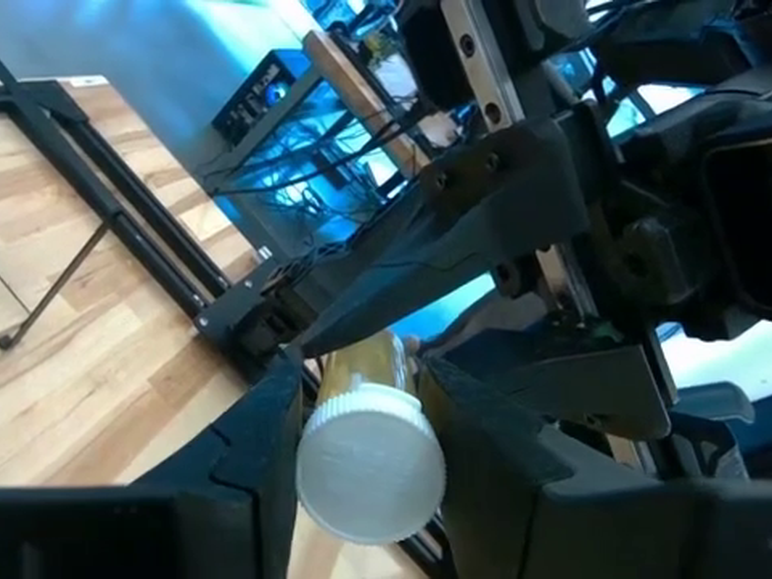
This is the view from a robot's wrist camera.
Operator: how far do my fingers have to go to hit the white cap at (372,467), each way
Use centimeters. Leave out the unit. Count right and up and forward as positive.
Robot: [0.1, -0.2, -2.4]
